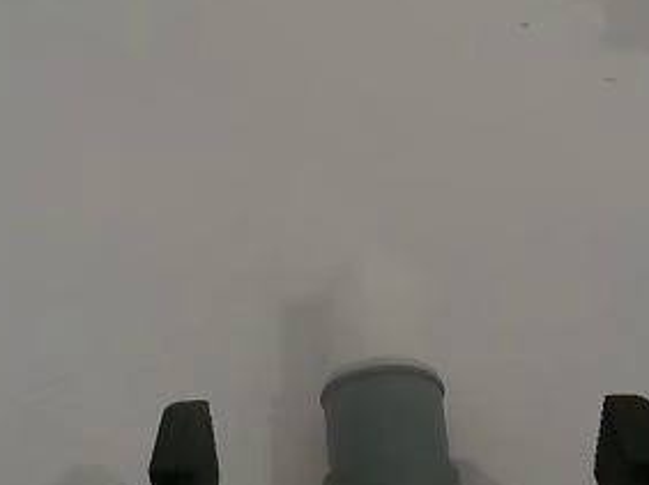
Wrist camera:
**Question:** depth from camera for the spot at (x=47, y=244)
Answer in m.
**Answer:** 0.260 metres

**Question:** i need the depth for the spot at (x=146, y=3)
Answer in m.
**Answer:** 0.328 metres

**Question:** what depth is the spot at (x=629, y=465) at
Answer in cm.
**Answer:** 14.7 centimetres

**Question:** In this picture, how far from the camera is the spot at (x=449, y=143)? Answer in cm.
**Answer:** 26.8 centimetres

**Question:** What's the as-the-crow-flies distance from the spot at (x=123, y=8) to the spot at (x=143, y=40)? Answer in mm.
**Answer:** 22 millimetres

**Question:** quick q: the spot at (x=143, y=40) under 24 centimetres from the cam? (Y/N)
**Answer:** N

